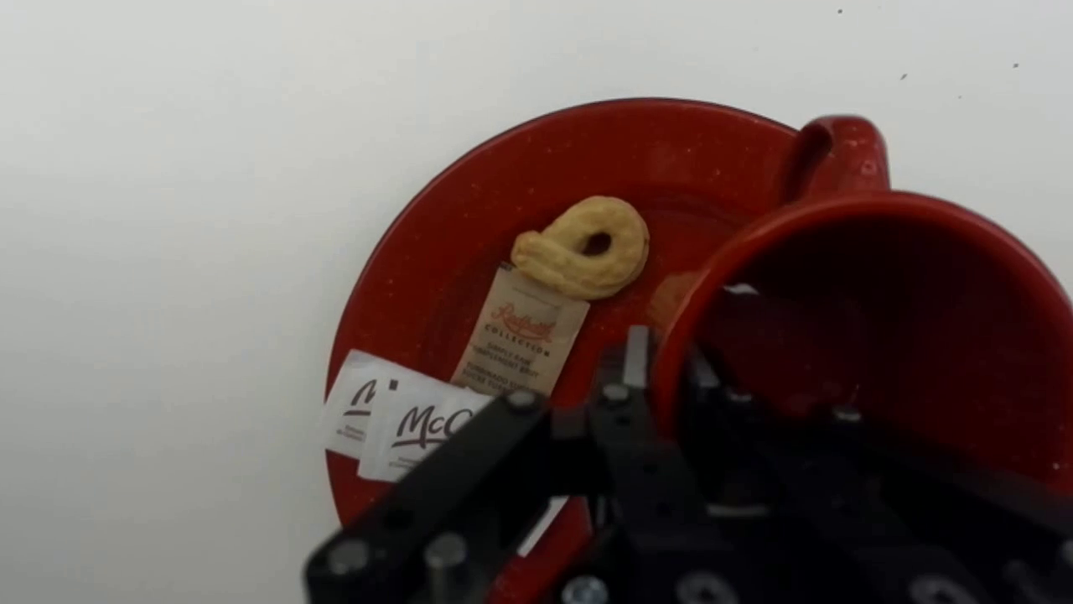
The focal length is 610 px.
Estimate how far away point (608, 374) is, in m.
0.14
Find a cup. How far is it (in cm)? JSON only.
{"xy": [889, 318], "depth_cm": 18.8}
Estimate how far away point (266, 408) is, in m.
0.28
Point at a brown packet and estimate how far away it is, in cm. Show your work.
Location: (519, 335)
Endpoints: (477, 321), (566, 360)
Size in the image = sqrt((566 - 477)**2 + (360 - 321)**2) = 97 px
Physical size ~ 4.2 cm
Depth = focal length * physical size / size in the image = 610 * 4.2 / 97 = 26.4 cm
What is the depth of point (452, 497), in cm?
9.4
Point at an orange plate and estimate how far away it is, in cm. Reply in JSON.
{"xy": [470, 200], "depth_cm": 25.5}
